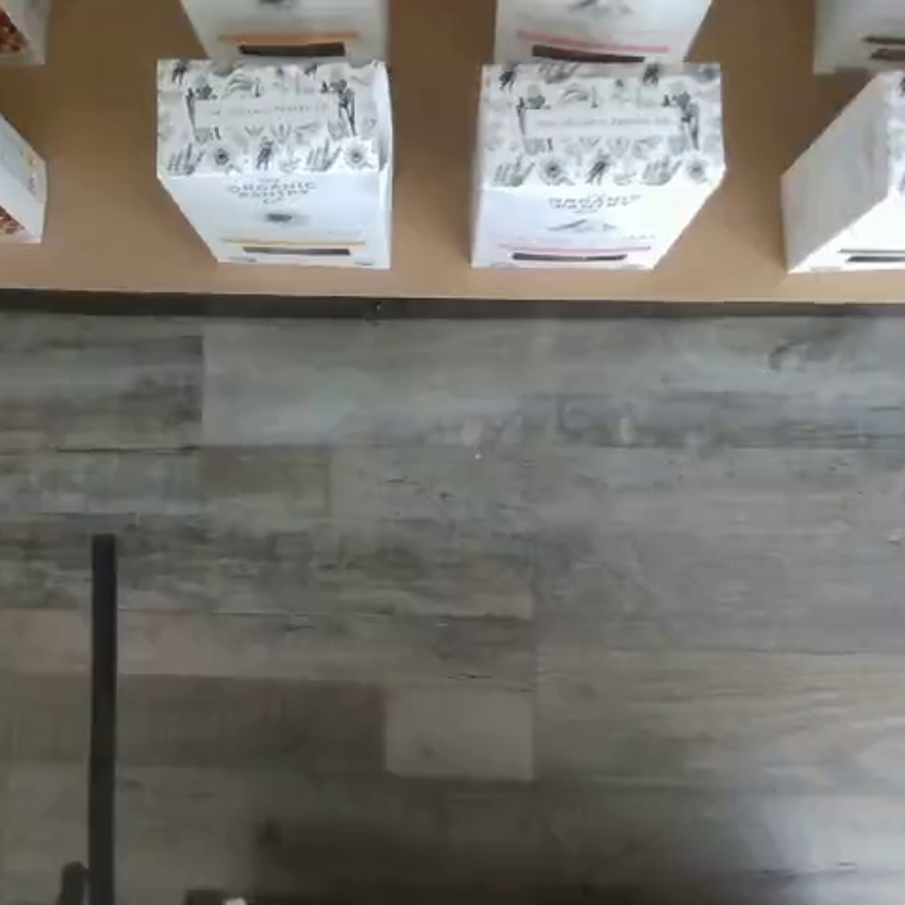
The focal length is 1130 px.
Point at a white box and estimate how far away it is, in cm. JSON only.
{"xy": [274, 151], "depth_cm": 59.8}
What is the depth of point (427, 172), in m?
0.776
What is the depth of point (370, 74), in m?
0.590
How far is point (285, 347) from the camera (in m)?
0.851
